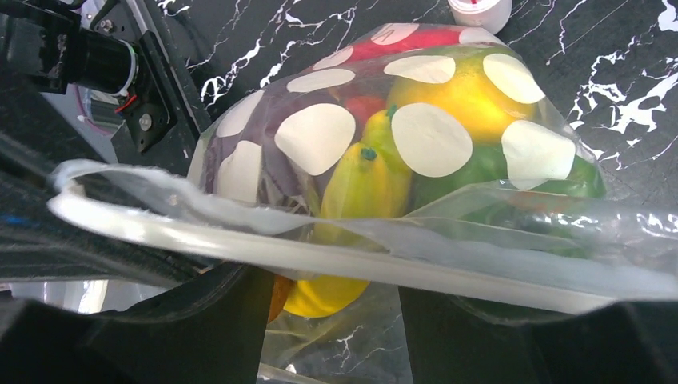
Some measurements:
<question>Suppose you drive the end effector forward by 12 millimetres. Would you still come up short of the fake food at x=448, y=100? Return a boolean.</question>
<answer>true</answer>
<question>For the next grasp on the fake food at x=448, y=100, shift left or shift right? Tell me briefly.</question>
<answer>Going by the photo, right.</answer>
